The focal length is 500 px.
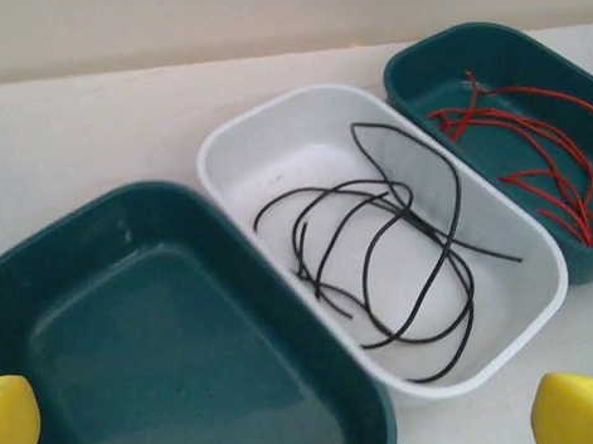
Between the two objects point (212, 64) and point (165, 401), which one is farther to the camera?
point (212, 64)

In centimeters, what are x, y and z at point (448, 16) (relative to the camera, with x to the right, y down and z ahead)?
(16.9, -22.8, 55.2)

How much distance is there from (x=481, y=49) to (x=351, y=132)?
6.51 inches

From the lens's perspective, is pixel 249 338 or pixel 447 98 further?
pixel 447 98

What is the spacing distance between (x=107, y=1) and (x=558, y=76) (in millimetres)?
413

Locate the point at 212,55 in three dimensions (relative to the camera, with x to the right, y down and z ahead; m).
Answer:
(-0.090, -0.177, 0.520)

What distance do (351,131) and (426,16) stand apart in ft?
0.69

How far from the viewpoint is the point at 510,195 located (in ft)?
1.14

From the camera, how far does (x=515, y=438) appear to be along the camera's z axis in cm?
32.0

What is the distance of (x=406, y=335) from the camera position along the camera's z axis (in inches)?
13.78

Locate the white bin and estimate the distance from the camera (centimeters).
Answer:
(526,318), 31.4 centimeters

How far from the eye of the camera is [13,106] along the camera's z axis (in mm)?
458

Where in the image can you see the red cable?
[557,174]

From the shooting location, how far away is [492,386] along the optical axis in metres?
0.34

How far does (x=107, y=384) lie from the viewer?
1.042 ft

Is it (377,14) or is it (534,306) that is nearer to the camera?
(534,306)

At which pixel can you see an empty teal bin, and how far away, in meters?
(24, 281), 0.309 meters

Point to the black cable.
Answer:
(418, 220)

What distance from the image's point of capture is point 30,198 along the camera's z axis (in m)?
0.40

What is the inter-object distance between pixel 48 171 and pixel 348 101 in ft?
0.86

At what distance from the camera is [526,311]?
32.8cm
